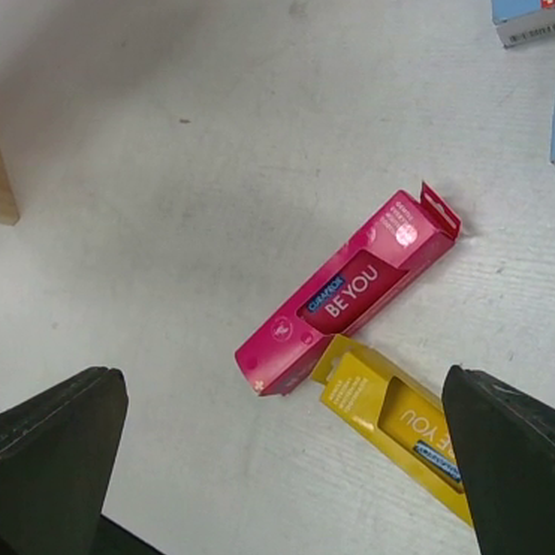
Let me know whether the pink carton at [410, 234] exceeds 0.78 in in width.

yes

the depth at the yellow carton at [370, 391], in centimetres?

Its depth is about 35.4 cm.

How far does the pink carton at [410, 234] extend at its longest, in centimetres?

Probably 17.0 cm.

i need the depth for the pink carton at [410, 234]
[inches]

Looks like 13.8 in.

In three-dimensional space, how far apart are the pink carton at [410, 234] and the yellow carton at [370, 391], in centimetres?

About 9.7 cm, straight-line.

